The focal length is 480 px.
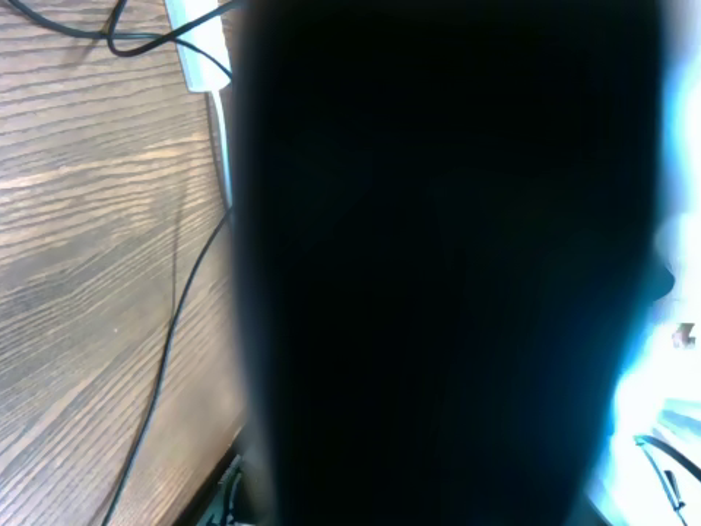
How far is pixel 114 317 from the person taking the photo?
0.419 meters

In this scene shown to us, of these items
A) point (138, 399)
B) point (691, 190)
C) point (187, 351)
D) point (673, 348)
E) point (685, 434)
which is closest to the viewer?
point (138, 399)

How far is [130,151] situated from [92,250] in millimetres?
97

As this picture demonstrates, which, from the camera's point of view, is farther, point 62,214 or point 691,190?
point 691,190

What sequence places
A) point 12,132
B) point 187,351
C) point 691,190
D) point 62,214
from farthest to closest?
point 691,190 > point 187,351 > point 62,214 > point 12,132

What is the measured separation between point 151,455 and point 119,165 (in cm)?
27.2

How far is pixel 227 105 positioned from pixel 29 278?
311 mm

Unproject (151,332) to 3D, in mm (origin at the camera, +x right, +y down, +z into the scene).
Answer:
(-190, 66, 462)

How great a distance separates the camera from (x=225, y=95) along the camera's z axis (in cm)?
56.9

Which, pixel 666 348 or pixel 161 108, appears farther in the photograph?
pixel 666 348

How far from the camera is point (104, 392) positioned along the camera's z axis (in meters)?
0.411

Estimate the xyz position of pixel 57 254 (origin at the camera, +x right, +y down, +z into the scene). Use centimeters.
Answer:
(-22.1, -0.6, 36.7)

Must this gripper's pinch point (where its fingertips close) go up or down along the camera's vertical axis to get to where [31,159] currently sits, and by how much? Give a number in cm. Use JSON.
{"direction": "up", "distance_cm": 10.7}

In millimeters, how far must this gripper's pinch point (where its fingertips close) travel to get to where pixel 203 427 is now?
500

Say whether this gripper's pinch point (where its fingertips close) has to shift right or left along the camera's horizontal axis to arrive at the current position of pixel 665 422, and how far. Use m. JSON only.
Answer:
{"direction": "right", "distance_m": 0.679}

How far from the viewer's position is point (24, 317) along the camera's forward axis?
343 millimetres

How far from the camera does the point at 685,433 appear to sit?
38.45 inches

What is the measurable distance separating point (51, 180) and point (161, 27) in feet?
0.654

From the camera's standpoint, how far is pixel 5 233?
1.081 ft

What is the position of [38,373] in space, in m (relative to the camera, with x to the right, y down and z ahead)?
(-0.226, 0.080, 0.354)

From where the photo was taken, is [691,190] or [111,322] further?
[691,190]

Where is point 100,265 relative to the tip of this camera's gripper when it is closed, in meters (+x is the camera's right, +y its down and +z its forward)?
(-0.211, -0.032, 0.308)

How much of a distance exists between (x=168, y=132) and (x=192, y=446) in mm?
332

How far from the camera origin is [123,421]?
1.412 feet

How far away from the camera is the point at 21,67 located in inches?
13.27

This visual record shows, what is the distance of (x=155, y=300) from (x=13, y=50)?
228 millimetres

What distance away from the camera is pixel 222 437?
57.5cm
